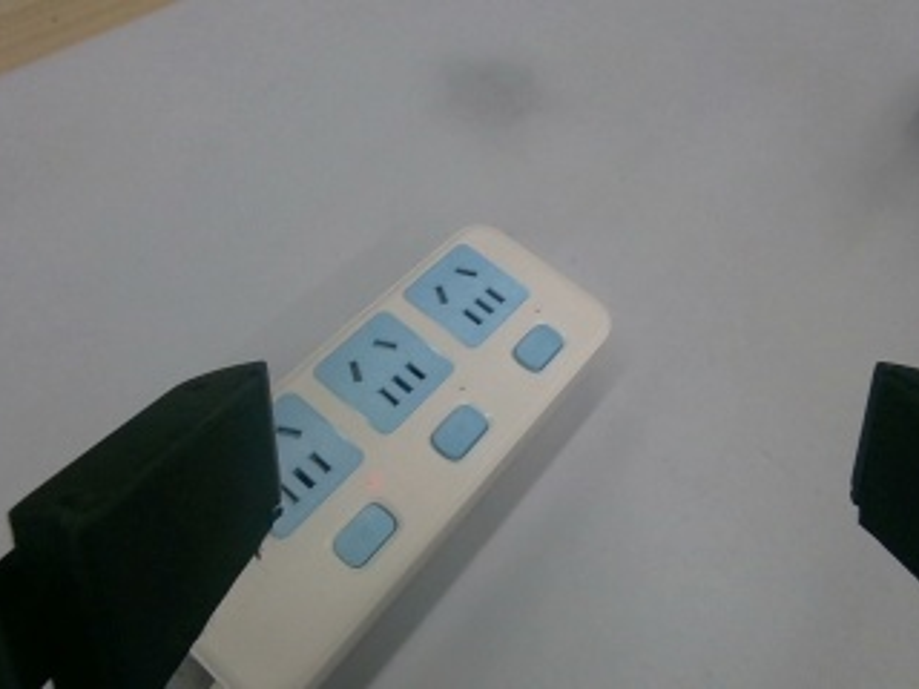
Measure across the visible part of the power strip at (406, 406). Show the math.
Physical size: about 16.4 cm
Endpoints: (197, 656), (533, 256)
Size in the image = sqrt((533 - 197)^2 + (656 - 256)^2) = 522 px
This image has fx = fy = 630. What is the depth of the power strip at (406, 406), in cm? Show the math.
Distance from the camera = focal length * physical size / size in the image = 630 * 16.4 / 522 = 19.8 cm
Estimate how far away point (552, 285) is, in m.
0.23
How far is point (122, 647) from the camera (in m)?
0.06
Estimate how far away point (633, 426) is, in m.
0.24
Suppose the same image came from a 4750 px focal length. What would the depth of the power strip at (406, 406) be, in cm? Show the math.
Distance from the camera = focal length * physical size / size in the image = 4750 * 16.4 / 522 = 149.2 cm
